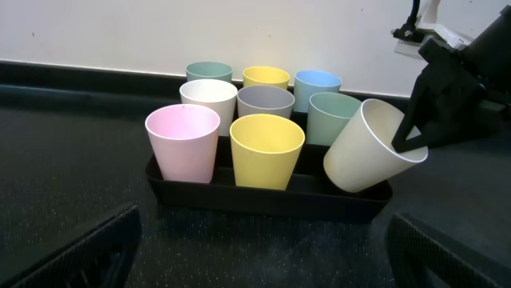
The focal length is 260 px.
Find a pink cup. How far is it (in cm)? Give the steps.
Location: (181, 124)
Endpoints: (178, 180), (184, 104)
Span in the image = √((184 − 178)² + (180 − 104)²) = 76 px
Actual span ≈ 8.6 cm
Depth = focal length × actual span / span in the image = 260 × 8.6 / 76 = 29.4 cm
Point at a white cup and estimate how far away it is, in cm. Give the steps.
Location: (362, 161)
Endpoints: (349, 122), (388, 177)
Span in the image = √((388 − 349)² + (177 − 122)²) = 67 px
Actual span ≈ 6.4 cm
Depth = focal length × actual span / span in the image = 260 × 6.4 / 67 = 24.8 cm
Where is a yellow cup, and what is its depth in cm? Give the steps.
Location: (267, 135)
Endpoints: (267, 114), (267, 188)
Span in the image = 188 − 114 = 74 px
Actual span ≈ 8.1 cm
Depth = focal length × actual span / span in the image = 260 × 8.1 / 74 = 28.5 cm
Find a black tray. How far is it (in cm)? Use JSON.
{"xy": [311, 200], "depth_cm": 25.9}
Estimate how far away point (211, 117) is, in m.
0.291
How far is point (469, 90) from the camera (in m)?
0.176
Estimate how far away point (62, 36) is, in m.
0.471
